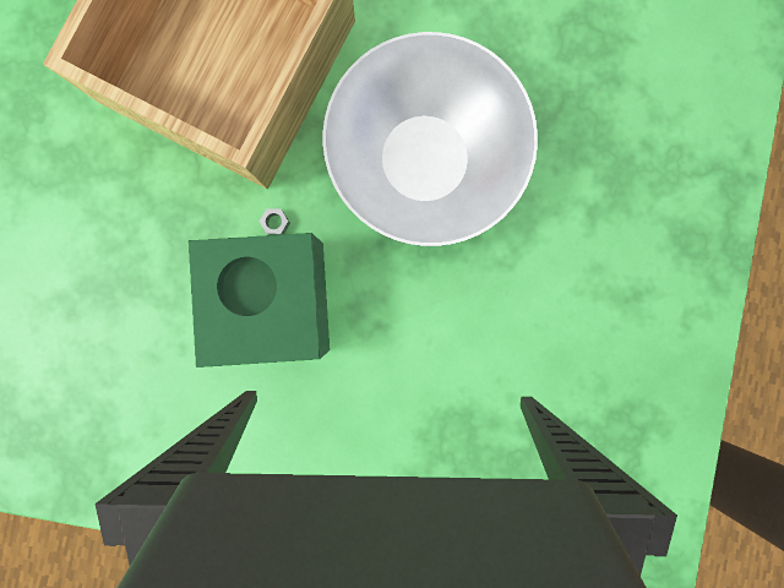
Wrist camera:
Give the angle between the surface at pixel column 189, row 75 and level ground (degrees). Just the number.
0
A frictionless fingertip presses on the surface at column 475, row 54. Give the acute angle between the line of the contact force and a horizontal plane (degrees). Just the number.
22
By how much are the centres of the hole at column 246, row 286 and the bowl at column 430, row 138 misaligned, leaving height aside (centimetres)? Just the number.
13.4
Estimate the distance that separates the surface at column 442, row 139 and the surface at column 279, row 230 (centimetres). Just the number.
12.3
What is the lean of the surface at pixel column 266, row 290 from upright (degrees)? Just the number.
90
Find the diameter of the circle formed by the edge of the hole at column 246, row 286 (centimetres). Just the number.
3.3
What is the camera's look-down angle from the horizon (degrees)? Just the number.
89
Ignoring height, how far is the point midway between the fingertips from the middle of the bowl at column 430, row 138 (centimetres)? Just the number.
13.1
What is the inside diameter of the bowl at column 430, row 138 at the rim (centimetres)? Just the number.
12.1
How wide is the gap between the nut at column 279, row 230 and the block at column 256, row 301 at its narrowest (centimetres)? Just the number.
0.7
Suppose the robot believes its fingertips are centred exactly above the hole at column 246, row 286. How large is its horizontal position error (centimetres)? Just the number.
8.9
